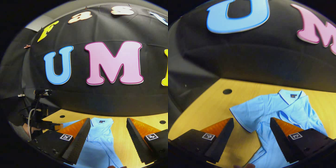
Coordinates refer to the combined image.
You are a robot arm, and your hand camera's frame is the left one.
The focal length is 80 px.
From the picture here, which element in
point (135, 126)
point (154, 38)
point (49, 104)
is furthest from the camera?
point (49, 104)

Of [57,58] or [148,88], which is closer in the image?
[148,88]

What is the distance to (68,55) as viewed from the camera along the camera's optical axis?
531 millimetres

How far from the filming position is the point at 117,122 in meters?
0.446

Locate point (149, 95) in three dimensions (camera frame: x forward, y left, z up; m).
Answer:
(0.355, -0.426, -0.086)

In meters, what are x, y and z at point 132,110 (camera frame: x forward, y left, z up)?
(0.445, -0.350, -0.236)

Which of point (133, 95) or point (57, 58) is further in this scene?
point (57, 58)

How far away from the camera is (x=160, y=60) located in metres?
0.263

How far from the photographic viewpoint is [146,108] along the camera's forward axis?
1.269ft

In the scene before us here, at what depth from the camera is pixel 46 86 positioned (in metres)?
0.622

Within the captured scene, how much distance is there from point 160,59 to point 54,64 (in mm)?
789

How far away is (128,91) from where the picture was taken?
417 millimetres

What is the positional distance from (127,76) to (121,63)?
98 mm

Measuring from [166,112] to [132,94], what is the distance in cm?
43.8

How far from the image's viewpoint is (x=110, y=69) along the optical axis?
1.416 feet

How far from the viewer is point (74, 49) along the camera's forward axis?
0.507 m

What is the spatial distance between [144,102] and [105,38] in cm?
57.9

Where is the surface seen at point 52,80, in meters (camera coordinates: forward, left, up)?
(0.601, 0.278, 0.037)

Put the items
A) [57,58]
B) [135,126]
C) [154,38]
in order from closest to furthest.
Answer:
[135,126] < [154,38] < [57,58]

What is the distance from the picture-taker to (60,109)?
778mm

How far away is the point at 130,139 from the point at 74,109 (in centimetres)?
55.4

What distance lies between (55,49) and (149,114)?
1009 millimetres

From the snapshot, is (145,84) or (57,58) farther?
(57,58)
